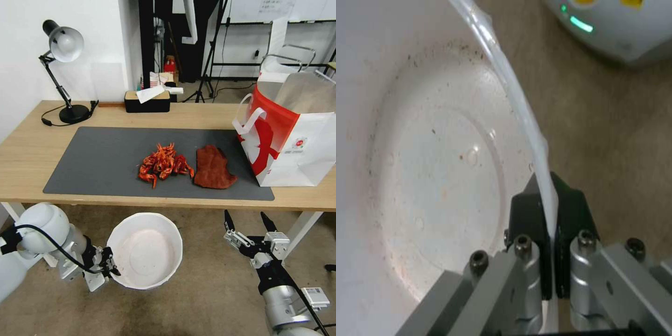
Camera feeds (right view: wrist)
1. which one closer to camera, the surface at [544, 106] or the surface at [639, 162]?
The surface at [639, 162] is nearer the lens.
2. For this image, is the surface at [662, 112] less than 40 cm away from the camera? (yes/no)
no
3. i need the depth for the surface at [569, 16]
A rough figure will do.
The surface at [569, 16] sits about 54 cm away.
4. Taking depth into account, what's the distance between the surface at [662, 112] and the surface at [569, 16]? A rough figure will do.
Looks like 33 cm.
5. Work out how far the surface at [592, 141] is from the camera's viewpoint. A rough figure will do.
Close to 69 cm.
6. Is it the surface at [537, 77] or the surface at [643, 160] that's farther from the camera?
The surface at [537, 77].
